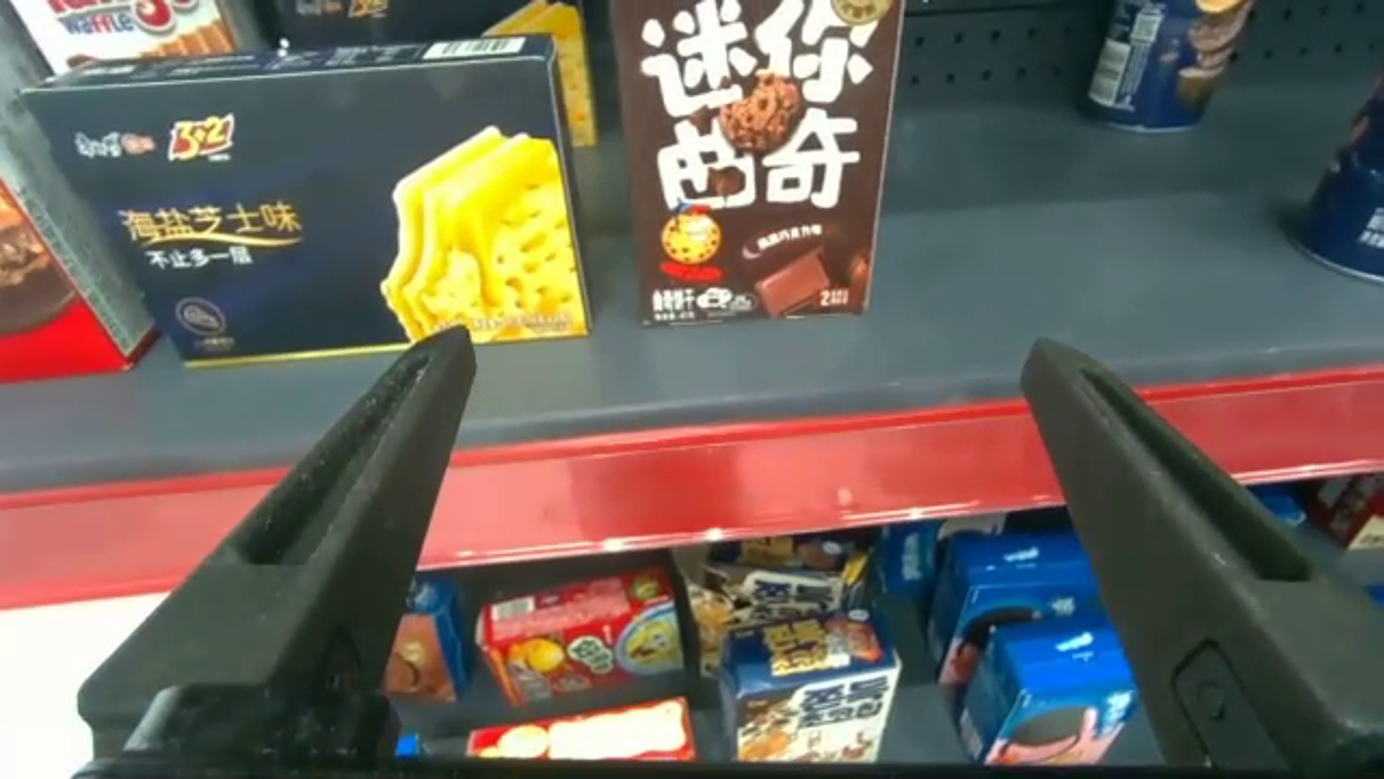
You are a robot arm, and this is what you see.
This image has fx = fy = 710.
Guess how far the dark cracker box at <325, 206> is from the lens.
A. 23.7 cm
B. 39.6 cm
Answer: A. 23.7 cm
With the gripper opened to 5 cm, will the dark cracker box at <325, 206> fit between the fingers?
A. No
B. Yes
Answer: A. No
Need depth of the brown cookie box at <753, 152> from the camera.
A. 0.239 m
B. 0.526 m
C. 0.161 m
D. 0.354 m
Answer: A. 0.239 m
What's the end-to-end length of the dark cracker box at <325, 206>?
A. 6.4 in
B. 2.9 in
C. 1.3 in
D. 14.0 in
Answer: A. 6.4 in
